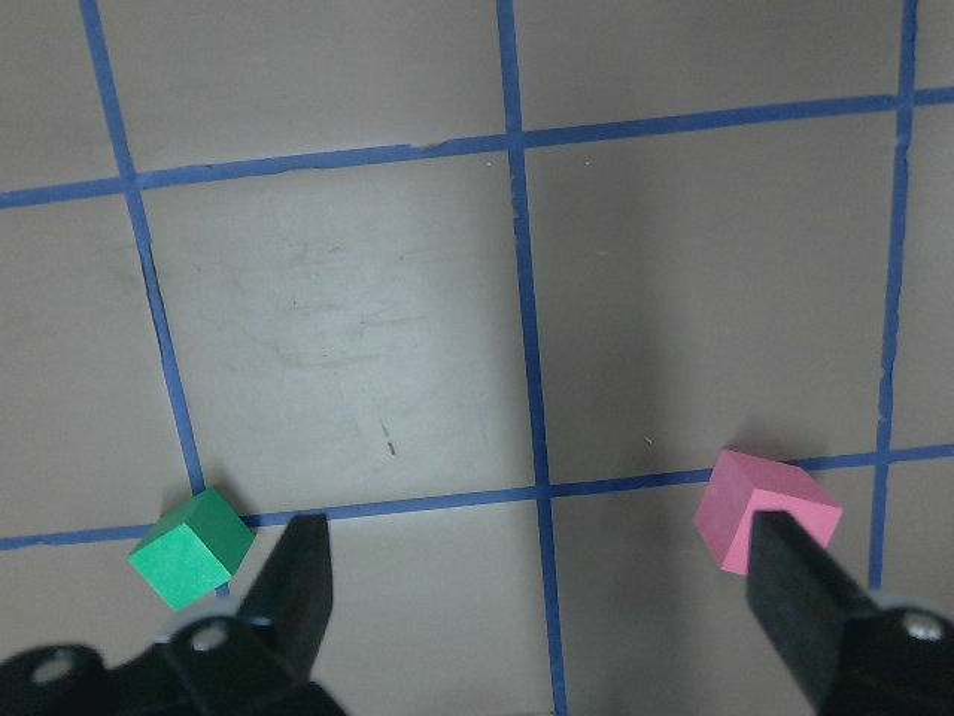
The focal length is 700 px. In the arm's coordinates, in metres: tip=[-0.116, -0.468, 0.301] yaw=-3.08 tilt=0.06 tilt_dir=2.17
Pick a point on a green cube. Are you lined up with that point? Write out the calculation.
Green cube: pixel (194, 551)
Going straight down, the gripper lands at: (502, 297)
Error right in the image ≈ -0.199 m
Error up in the image ≈ -0.149 m
Image right, in the arm's axes = (cos(yaw), sin(yaw)) = (cos(-3.08), sin(-3.08)) = (-0.998, -0.062)
Image up, in the arm's axes = (-sin(yaw), cos(yaw)) = (0.062, -0.998)
Move = error right × image right + error up × image up = -0.199 × (-0.998, -0.062) + (-0.149) × (0.062, -0.998) = (0.189, 0.161) m
Goal = tip + move = (-0.116, -0.468) + (0.189, 0.161) = (0.073, -0.307) m
Distance to move = √(0.189² + 0.161²) = 0.248 m
Lined up (within 0.02 m)? 0.248 ≥ 0.02, so no
